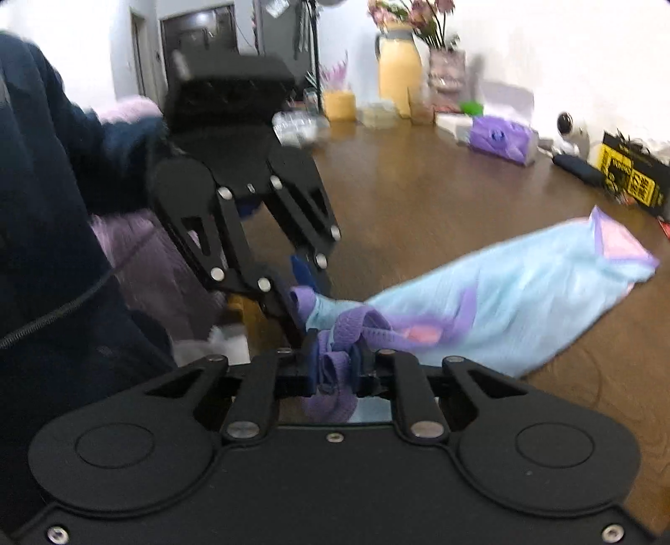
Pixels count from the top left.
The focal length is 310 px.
(1) Find the tissue box and give the pixel. Not visible? Then just say NOT_FOUND.
Solution: (501, 141)
(2) Which one is more distant from the lens: the spot at (421, 268) or the spot at (215, 136)? Answer in a sentence.
Solution: Depth comparison of the spot at (421, 268) and the spot at (215, 136): the farther is the spot at (421, 268).
(3) depth of the spot at (154, 33)
A rough figure will do. Answer in a sentence.
Solution: The camera's distance to the spot at (154, 33) comes out to 267 cm.
